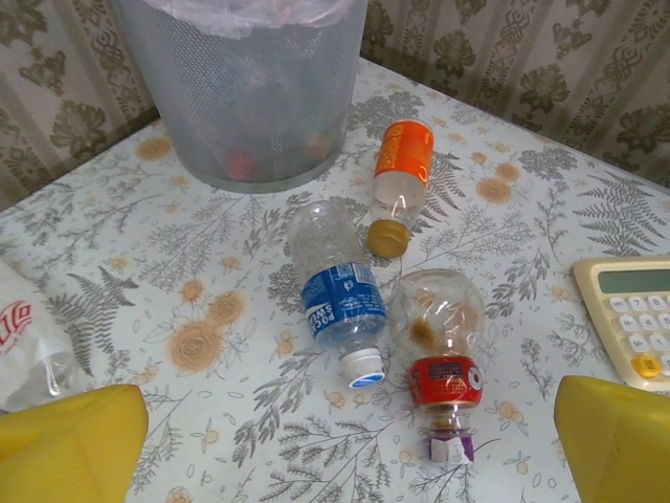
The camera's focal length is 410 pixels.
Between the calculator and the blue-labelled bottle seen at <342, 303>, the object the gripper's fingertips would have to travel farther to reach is the calculator.
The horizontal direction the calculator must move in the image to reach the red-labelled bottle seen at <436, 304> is left.
